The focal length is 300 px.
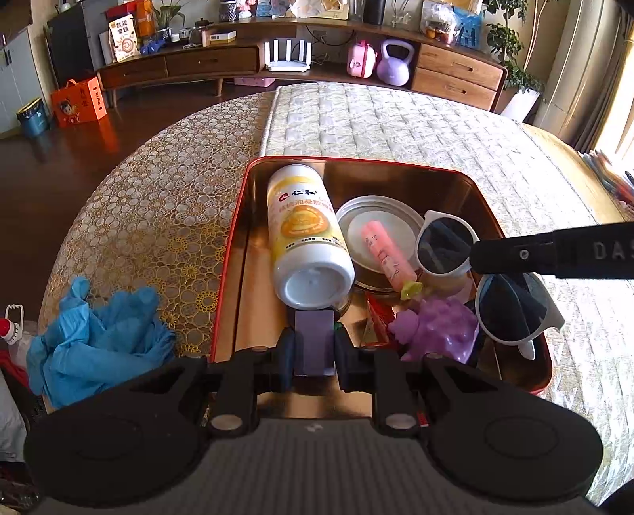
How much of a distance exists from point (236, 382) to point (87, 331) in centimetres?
15.2

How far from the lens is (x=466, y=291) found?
17.0cm

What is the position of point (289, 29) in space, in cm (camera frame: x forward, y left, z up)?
(125.9, 13.4, 129.3)

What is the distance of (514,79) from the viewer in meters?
1.104

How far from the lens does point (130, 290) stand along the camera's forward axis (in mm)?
208

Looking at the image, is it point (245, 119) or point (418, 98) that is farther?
point (418, 98)

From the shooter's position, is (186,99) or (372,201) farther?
(186,99)

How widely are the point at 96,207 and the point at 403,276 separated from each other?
0.321 meters

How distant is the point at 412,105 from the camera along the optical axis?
1.438ft

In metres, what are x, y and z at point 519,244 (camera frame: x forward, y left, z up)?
(0.119, -0.100, 0.010)

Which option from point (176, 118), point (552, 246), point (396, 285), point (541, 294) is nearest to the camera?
point (552, 246)

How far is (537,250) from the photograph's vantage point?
0.110 meters

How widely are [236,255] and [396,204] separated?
0.432 ft

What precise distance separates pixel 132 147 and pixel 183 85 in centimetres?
75.1

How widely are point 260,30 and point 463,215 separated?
1.682 m

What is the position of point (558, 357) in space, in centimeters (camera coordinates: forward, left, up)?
(18.3, -21.3, -8.2)

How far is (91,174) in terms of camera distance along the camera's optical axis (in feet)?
3.562

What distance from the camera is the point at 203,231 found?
0.818 ft

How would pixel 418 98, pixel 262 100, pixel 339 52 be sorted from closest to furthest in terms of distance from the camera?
1. pixel 262 100
2. pixel 418 98
3. pixel 339 52

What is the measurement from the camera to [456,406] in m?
0.060

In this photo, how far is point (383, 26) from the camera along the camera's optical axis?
1.236 metres
